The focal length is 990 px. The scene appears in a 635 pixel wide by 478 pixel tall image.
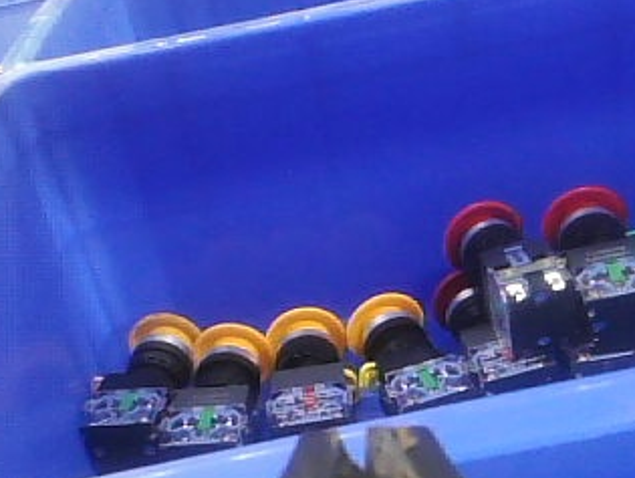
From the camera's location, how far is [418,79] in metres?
0.46

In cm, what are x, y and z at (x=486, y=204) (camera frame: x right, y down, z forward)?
(7.8, -1.6, 45.3)

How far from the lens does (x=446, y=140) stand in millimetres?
470

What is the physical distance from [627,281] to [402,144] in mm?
129

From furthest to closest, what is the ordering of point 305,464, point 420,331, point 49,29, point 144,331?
1. point 49,29
2. point 144,331
3. point 420,331
4. point 305,464

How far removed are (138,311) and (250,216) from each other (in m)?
0.08

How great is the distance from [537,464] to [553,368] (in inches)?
9.37

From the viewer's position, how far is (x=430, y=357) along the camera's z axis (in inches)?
16.50

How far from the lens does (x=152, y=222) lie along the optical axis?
480 millimetres

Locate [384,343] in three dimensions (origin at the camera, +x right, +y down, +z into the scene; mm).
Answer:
(30, 47, 439)

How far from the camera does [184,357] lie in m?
0.46

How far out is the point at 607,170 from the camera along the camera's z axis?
0.48 metres

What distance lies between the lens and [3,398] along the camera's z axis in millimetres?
352

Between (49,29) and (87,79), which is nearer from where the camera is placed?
(87,79)

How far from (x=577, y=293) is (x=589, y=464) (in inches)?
8.94

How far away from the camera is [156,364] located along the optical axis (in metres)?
0.45

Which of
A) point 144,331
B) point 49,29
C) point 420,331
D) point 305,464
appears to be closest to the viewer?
point 305,464

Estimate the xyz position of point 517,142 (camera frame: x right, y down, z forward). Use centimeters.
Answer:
(9.6, -4.7, 47.3)

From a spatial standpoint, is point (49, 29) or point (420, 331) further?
point (49, 29)

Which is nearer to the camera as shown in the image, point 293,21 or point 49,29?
point 293,21

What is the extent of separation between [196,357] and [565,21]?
0.23 meters

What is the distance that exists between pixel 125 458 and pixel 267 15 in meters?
0.44

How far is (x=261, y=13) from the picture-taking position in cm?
77.1
